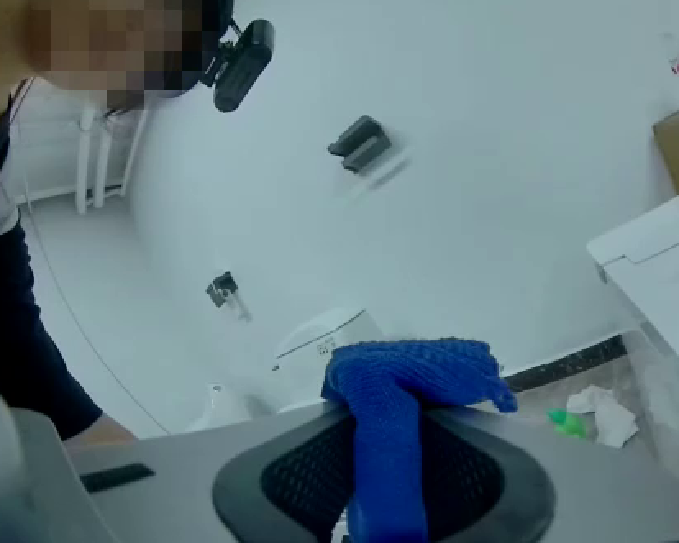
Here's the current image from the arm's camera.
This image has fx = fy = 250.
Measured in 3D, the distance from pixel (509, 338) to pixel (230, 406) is 5.4 ft.
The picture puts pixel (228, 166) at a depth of 4.0 ft.
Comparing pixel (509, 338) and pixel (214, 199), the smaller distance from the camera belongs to pixel (509, 338).
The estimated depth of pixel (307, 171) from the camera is 3.2 ft.
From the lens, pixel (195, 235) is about 5.1 ft away.
